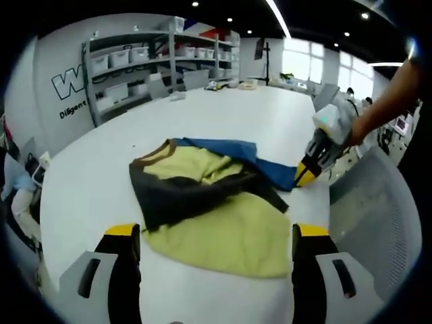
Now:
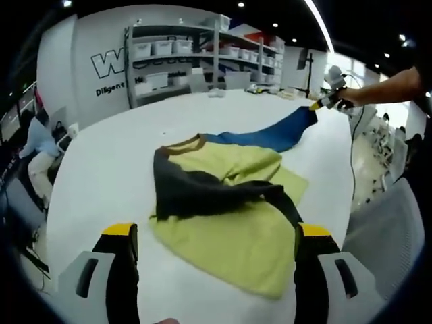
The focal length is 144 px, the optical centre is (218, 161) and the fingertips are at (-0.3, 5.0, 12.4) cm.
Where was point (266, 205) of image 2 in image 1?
[247, 195]
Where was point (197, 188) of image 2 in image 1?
[178, 193]
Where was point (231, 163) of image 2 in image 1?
[204, 163]
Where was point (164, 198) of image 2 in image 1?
[148, 210]
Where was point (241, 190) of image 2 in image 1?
[220, 186]
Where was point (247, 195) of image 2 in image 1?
[227, 190]
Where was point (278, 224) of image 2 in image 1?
[262, 210]
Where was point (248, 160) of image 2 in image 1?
[219, 157]
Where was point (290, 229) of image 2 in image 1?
[275, 212]
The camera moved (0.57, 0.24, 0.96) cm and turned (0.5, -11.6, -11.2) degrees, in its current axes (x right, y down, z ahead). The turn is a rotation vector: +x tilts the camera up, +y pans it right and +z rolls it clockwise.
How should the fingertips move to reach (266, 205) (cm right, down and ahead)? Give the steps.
Same point in image 1: (247, 195)
Lens distortion: small
Without the rotation = (247, 195) rotated by (-0.5, 11.6, 11.2) degrees = (271, 207)
Parallax in x = 271 - 266 = 5 px, too small to triangulate
Depth ≈ 21.9 cm
Right of the camera ≈ 7.9 cm
Down from the camera ≈ 7.2 cm
Offset = (right, down, depth) - fingertips = (7.9, 7.2, 21.9) - (-0.3, 5.0, 12.4) = (8.2, 2.2, 9.5) cm
Is that point where the fingertips would close? no
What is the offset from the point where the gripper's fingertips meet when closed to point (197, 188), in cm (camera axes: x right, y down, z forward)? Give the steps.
Same point in image 1: (178, 193)
Lens distortion: small
Without the rotation = (178, 193) rotated by (-0.5, 11.6, 11.2) degrees = (203, 188)
Parallax in x = 203 - 197 = 6 px, too small to triangulate
Depth ≈ 22.2 cm
Right of the camera ≈ -3.4 cm
Down from the camera ≈ 4.2 cm
Offset = (right, down, depth) - fingertips = (-3.4, 4.2, 22.2) - (-0.3, 5.0, 12.4) = (-3.1, -0.8, 9.8) cm
Is that point where the fingertips would close? no
